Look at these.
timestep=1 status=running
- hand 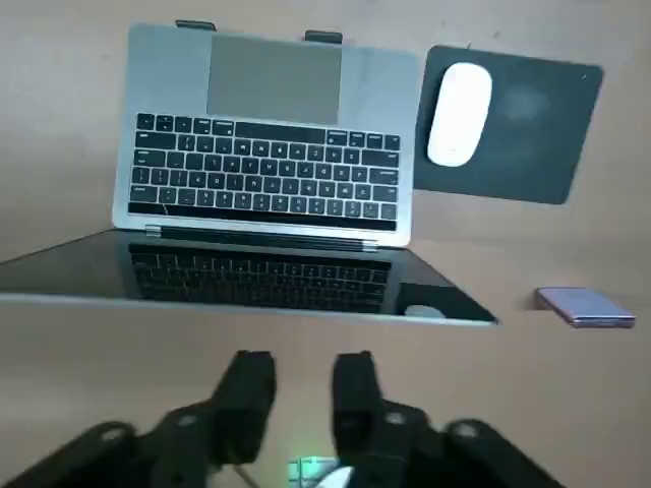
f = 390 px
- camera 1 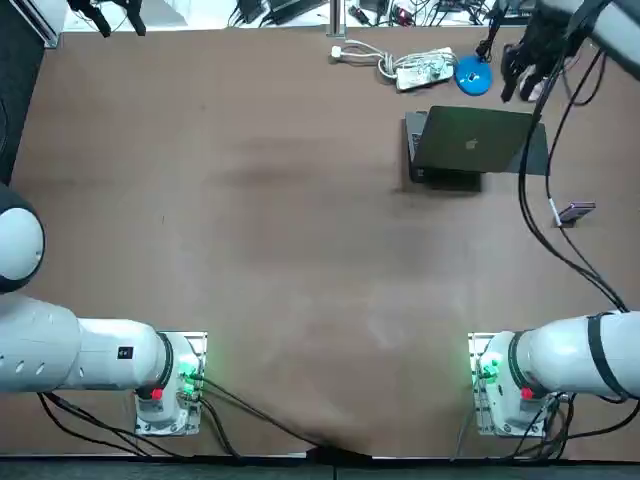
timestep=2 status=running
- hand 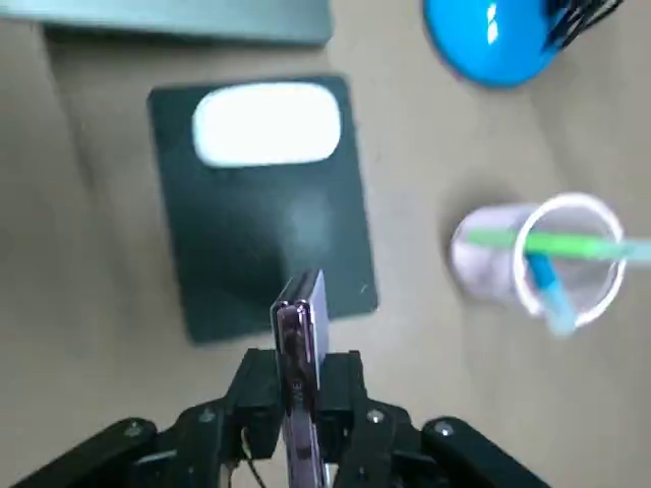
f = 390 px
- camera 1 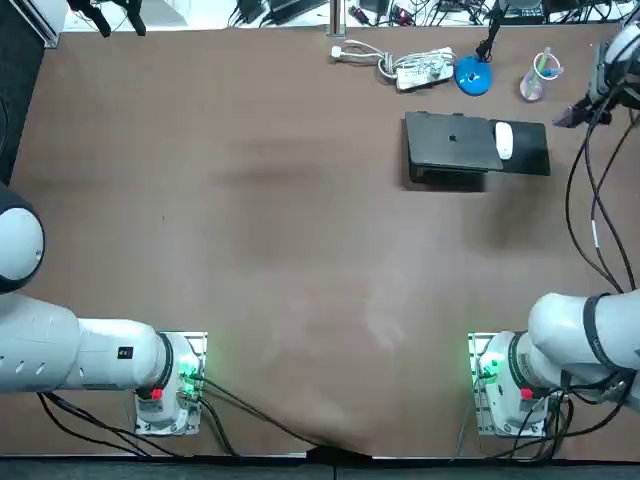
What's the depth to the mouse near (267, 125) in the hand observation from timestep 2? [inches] 11.7 in.
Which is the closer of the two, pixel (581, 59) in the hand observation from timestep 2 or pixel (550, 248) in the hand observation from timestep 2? Pixel (550, 248) in the hand observation from timestep 2.
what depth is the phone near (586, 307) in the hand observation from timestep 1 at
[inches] 18.5 in.
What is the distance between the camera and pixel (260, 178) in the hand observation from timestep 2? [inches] 12.7 in.
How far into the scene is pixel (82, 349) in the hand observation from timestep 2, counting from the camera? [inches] 12.0 in.
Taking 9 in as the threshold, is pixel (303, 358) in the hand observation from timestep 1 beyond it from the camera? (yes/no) Yes.
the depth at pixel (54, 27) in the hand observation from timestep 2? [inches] 11.5 in.
